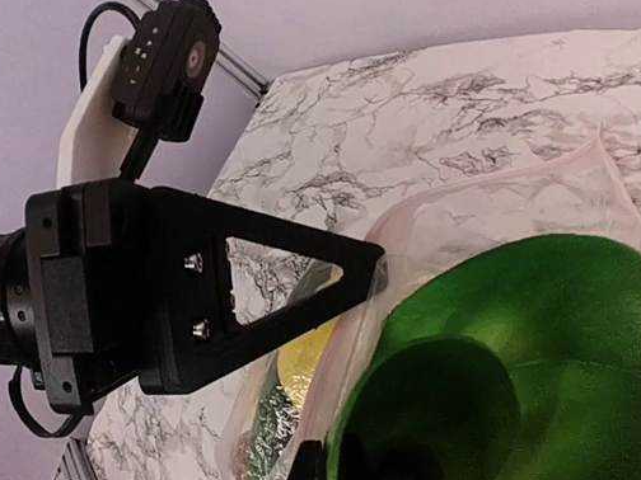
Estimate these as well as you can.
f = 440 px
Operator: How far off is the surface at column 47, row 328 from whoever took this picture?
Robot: ~10.1 centimetres
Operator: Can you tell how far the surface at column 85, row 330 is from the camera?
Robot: ~10.2 centimetres
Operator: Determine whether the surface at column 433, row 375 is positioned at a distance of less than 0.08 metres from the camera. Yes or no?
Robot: no
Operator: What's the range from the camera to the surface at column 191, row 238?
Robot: ~13.1 centimetres
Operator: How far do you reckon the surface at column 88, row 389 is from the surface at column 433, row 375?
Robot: ~10.4 centimetres
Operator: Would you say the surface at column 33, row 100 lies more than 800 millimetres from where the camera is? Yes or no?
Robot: no
